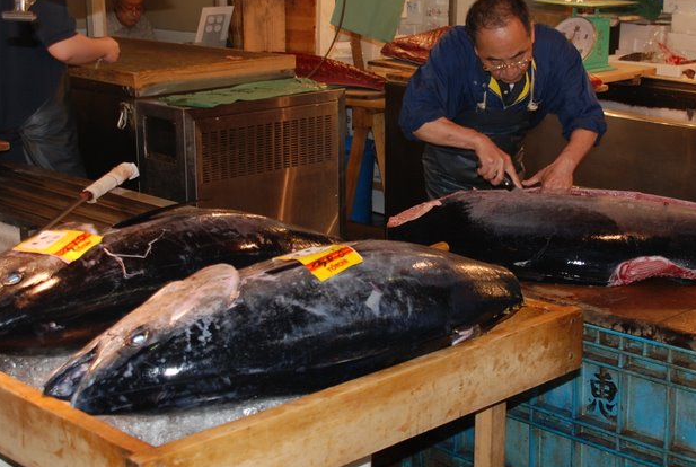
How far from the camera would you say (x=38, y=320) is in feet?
7.13

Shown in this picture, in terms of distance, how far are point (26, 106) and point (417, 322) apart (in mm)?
3338

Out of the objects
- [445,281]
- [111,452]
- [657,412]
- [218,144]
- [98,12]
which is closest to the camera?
[111,452]

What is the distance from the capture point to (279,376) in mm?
2037

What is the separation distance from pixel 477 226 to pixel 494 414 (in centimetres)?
93

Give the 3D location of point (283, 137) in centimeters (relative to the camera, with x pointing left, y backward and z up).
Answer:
(34, -558, 51)

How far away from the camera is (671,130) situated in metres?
5.18

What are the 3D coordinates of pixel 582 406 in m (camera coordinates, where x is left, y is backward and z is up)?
(-0.74, -3.32, -0.54)

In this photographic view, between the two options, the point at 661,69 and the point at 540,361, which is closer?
the point at 540,361

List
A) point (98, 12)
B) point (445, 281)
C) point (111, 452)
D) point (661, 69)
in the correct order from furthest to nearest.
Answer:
point (98, 12) > point (661, 69) > point (445, 281) > point (111, 452)

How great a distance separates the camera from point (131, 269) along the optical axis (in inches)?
92.3

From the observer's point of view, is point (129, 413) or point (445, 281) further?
point (445, 281)

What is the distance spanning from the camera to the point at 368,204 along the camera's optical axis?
7321 mm

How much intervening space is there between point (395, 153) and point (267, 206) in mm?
1212

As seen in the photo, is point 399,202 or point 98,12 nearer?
point 399,202

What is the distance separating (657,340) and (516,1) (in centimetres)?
161

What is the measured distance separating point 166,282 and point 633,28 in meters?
5.96

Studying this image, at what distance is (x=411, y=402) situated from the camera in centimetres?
222

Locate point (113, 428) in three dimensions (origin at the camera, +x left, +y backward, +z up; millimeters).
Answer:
(418, -1910, -347)

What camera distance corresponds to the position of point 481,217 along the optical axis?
3.53 m

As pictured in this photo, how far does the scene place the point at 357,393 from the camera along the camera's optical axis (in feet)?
6.88

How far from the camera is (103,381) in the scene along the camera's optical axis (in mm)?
1912

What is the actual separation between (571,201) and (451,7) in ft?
18.0
